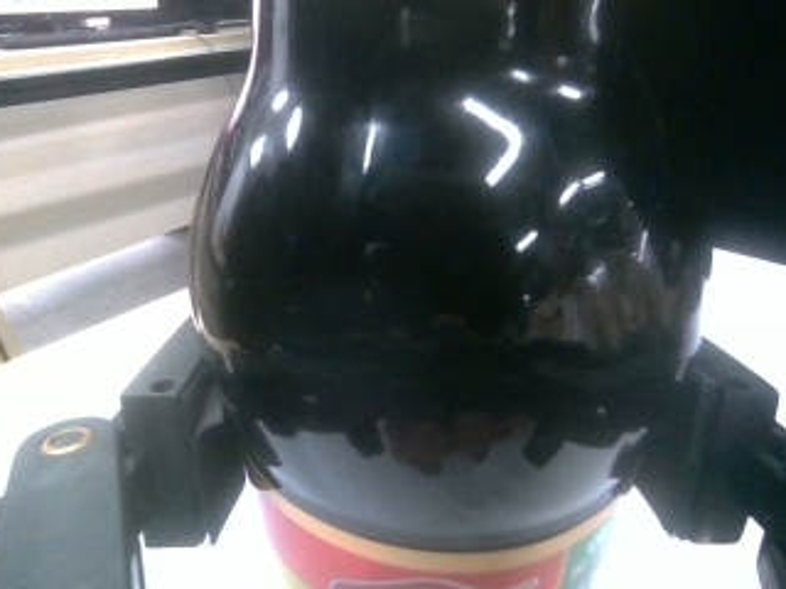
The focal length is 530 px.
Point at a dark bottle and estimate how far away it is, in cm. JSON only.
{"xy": [453, 263], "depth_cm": 5.2}
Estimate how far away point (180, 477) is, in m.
0.075
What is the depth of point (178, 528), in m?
0.077
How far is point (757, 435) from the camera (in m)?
0.071
